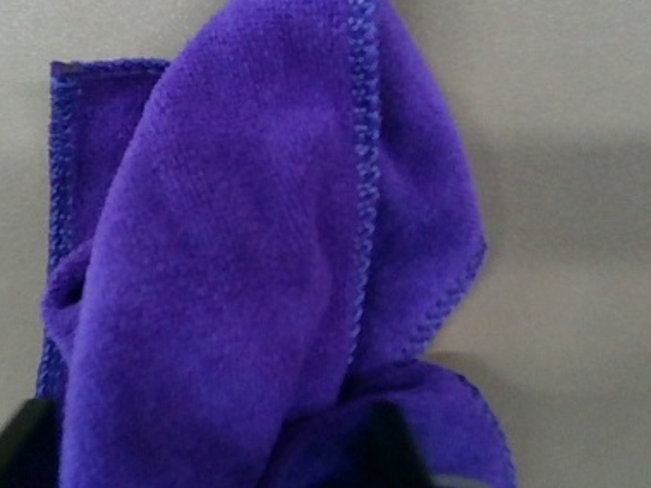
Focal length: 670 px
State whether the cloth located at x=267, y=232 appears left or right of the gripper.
Right.

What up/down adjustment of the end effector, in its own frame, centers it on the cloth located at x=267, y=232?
Up: 5.5 centimeters.

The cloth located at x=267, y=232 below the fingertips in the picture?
No.

